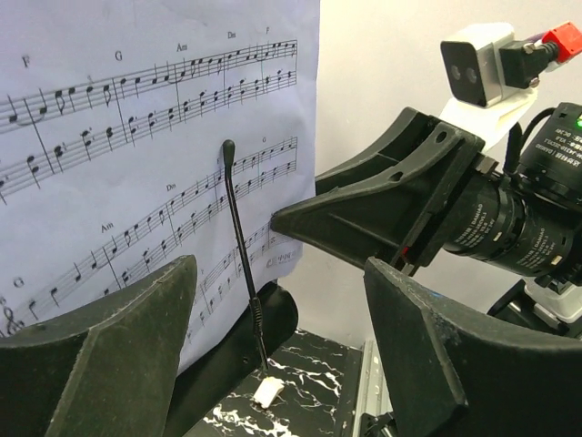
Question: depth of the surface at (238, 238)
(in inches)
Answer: Estimated at 7.7 in.

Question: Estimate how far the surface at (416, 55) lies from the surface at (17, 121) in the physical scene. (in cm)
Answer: About 57.5 cm, straight-line.

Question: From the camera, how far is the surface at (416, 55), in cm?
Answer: 54.2 cm.

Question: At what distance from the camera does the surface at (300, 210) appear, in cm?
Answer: Depth: 22.1 cm.

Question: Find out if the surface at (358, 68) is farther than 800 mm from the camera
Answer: nope

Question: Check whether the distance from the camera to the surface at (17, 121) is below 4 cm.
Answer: nope

